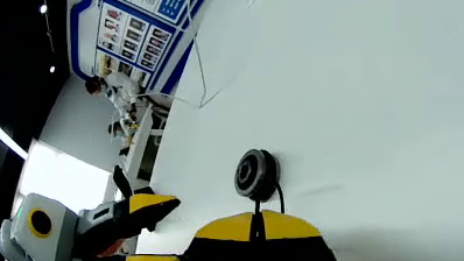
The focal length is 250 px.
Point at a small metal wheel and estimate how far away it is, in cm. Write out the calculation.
Position in the image: (257, 175)
Edges: (250, 197), (265, 151)
Size in pixels = √((265 - 250)² + (197 - 151)²) = 48 px
Physical size ≈ 3.8 cm
Distance from the camera = focal length × physical size / size in pixels = 250 × 3.8 / 48 = 19.8 cm
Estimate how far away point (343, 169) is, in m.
0.140
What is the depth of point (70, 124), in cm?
348.3
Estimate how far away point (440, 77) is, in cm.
10.4
